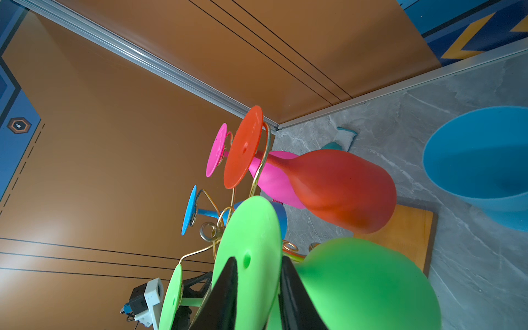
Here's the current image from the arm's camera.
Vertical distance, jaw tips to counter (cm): 34.5
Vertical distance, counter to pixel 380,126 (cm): 0.0
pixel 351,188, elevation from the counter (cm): 23.7
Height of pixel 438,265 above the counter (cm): 0.0
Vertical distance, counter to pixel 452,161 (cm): 12.3
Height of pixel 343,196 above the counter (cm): 24.2
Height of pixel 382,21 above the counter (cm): 14.4
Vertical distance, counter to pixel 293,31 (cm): 24.7
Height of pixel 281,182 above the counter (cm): 24.5
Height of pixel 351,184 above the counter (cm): 23.8
